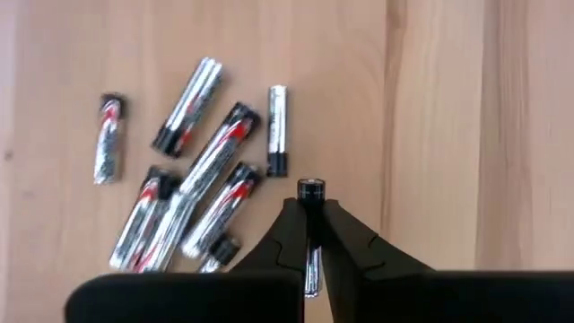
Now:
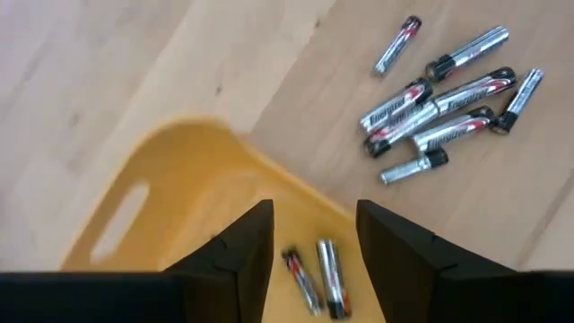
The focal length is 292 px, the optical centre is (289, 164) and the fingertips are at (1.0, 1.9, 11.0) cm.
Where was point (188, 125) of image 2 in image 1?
out of view
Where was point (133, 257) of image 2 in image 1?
out of view
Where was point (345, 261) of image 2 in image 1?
out of view
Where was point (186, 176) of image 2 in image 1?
out of view
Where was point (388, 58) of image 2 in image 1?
[103, 162]
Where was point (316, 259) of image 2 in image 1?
out of view
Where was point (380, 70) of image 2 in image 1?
[101, 180]
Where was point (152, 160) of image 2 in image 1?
out of view
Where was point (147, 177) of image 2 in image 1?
out of view
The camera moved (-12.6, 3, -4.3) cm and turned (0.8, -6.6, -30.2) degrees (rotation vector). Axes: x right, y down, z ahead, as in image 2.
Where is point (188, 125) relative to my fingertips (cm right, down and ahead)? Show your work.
In image 1: out of view, so can't triangulate
Estimated depth ≈ 13.5 cm
Right of the camera = (x - centre x) * depth / focal length = (188 - 289) * 13.5 / 292 = -4.7 cm
Down from the camera = (y - centre y) * depth / focal length = (125 - 164) * 13.5 / 292 = -1.8 cm
Offset = (right, down, depth) - fingertips = (-4.7, -1.8, 13.5) - (1.0, 1.9, 11.0) = (-5.7, -3.7, 2.5) cm
Would the fingertips close on that exact spot? no
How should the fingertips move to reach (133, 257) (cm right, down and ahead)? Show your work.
In image 1: out of view, so can't triangulate
Estimated depth ≈ 16.9 cm
Right of the camera ≈ -9.2 cm
Down from the camera ≈ 5.4 cm
Offset = (right, down, depth) - fingertips = (-9.2, 5.4, 16.9) - (1.0, 1.9, 11.0) = (-10.2, 3.5, 5.9) cm
Would the fingertips close on that exact spot? no
